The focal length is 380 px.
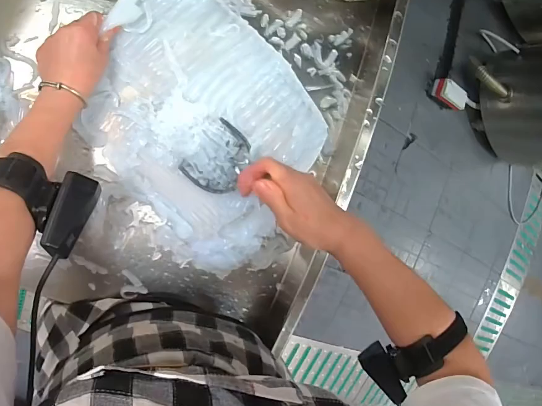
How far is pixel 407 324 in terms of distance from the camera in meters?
0.333

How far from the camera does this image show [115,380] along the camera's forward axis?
19.3 cm

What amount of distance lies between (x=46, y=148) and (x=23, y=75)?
6.16 inches

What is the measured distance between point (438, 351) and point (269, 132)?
30.6 centimetres

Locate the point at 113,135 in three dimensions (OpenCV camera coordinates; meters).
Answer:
(-0.173, -0.078, 0.395)

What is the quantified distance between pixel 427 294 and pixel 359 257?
78mm

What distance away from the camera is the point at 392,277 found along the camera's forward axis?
34.5 cm

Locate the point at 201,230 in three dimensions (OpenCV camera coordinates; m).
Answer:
(-0.082, 0.033, 0.441)

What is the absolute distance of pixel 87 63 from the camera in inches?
13.21

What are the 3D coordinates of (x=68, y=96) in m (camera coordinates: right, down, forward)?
(-0.186, -0.105, 0.313)

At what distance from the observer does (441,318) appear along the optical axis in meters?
0.332

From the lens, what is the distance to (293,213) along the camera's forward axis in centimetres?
36.3

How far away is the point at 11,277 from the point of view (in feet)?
0.741

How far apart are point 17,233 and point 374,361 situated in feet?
1.131

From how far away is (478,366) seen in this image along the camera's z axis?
0.965 feet

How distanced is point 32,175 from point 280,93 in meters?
0.300

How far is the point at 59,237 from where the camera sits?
26.3cm
